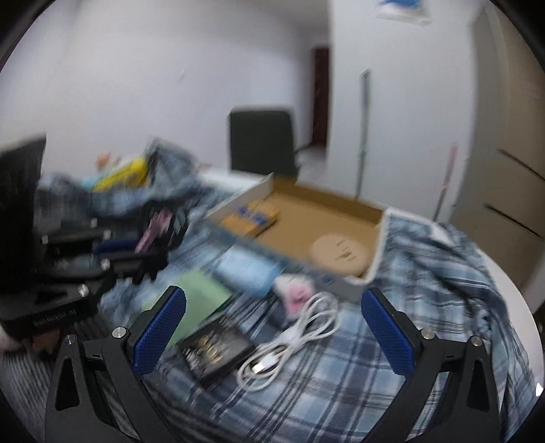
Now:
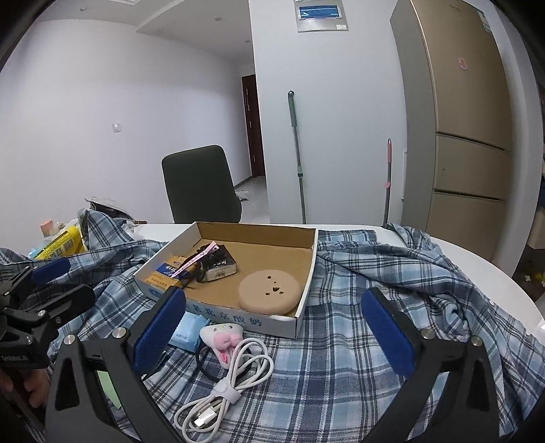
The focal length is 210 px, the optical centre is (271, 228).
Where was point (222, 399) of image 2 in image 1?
[286, 347]
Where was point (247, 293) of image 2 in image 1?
[320, 252]
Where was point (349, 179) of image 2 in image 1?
[408, 170]
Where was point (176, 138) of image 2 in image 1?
[241, 95]
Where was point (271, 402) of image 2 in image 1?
[327, 357]
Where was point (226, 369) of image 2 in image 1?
[291, 319]
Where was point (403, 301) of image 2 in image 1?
[447, 295]
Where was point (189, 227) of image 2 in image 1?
[266, 178]
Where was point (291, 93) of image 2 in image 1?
[365, 73]
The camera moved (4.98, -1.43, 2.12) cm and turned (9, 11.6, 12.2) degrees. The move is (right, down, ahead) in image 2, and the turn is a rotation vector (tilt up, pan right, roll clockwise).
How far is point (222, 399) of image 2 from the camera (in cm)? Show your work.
Same point in image 1: (286, 347)
Lens distortion: too large to triangulate
Depth: about 13.4 cm
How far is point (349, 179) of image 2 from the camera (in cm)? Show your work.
Same point in image 1: (408, 170)
Lens distortion: too large to triangulate
Depth: about 126.8 cm
